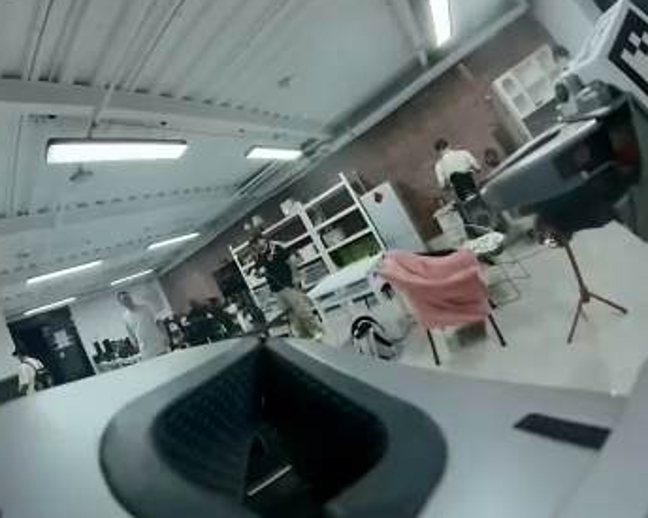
Give me the depth of pixel (196,17).
Answer:
1.31 m.
How far is pixel (172,147) from where the picture was taken?
Answer:
2.03 m.
Need the farther of pixel (97,48) and pixel (2,178) from the camera.
Answer:
Pixel (2,178).
Need depth of pixel (63,108) from the camera.
Answer:
1.09 m.
